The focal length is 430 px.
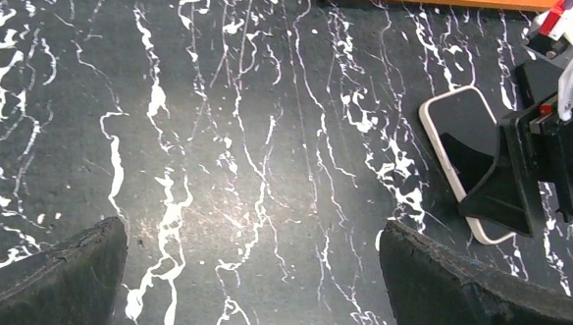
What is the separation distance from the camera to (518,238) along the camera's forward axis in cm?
43.1

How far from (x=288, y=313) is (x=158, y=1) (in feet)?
0.945

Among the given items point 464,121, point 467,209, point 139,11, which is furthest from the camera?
point 464,121

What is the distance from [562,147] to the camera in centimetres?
30.8

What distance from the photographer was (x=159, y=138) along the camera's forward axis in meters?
0.338

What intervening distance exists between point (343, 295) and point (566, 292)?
0.803ft

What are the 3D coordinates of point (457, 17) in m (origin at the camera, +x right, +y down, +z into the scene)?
(0.188, -0.160, 0.485)

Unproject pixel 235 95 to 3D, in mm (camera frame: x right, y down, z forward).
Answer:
(-44, -58, 371)

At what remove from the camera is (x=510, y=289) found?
0.286 feet

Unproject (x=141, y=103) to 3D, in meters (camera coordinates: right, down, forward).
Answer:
(-0.118, -0.048, 0.341)

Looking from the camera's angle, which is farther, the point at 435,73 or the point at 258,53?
the point at 435,73

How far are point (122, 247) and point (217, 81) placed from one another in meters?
0.246

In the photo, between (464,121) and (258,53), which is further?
(464,121)

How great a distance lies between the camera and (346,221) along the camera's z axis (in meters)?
0.373

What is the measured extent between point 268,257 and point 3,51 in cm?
26.3

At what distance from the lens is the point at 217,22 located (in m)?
0.384

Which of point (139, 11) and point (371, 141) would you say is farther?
point (371, 141)

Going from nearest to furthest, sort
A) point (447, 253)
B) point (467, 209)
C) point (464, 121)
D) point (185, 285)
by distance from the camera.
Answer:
point (447, 253) → point (185, 285) → point (467, 209) → point (464, 121)

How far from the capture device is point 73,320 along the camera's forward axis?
10.3cm

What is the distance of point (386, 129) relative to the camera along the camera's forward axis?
1.355 ft

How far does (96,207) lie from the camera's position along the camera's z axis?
0.308 metres

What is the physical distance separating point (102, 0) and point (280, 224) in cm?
24.1

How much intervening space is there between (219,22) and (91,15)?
108 mm
